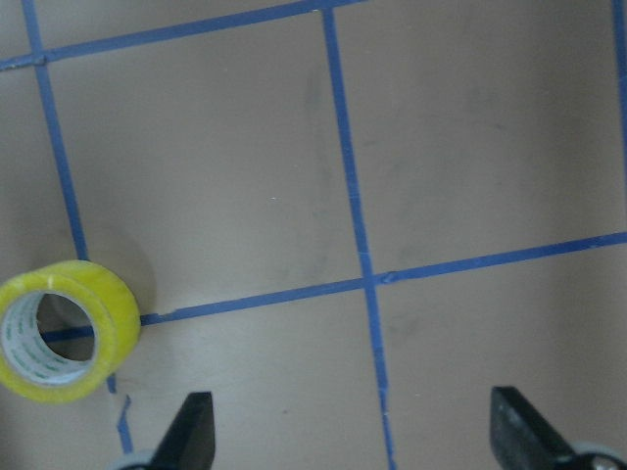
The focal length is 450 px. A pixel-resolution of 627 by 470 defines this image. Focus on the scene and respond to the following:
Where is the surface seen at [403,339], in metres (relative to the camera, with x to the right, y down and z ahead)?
(0.076, 0.097, 0.409)

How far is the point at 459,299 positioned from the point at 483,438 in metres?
0.138

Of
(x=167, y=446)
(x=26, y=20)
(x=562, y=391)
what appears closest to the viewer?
(x=167, y=446)

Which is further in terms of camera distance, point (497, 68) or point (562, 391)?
point (562, 391)

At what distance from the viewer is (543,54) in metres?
0.375

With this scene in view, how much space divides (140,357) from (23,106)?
0.239 m

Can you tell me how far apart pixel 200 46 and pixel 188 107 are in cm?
5.0

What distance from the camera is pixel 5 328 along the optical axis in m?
0.368

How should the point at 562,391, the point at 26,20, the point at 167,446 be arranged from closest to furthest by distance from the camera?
the point at 167,446
the point at 26,20
the point at 562,391

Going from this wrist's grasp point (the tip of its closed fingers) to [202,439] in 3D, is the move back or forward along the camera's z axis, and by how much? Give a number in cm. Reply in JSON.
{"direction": "back", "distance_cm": 2.9}

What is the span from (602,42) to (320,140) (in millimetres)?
248

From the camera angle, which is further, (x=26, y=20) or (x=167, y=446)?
(x=26, y=20)

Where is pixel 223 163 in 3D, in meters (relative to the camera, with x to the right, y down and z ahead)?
(-0.081, -0.059, 0.386)

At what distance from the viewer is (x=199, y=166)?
38.6 cm

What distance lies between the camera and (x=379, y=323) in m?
0.407

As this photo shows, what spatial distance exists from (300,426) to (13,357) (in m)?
0.252

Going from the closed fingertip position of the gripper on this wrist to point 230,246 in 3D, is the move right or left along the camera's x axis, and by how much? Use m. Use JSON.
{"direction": "left", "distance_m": 0.088}

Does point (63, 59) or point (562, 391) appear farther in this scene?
point (562, 391)

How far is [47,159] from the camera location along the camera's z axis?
0.385 m

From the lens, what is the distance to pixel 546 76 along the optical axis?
37.7cm

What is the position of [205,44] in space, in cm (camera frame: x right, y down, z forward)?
(-9.4, -15.4, 37.2)

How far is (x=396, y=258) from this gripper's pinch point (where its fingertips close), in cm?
24.9

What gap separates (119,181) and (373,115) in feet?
0.736

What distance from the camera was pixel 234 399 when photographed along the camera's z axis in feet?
1.367

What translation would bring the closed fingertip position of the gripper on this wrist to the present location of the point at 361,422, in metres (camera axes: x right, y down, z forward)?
(0.029, 0.117, 0.261)

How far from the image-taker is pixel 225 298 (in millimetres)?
403

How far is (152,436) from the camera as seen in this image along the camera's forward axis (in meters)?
0.422
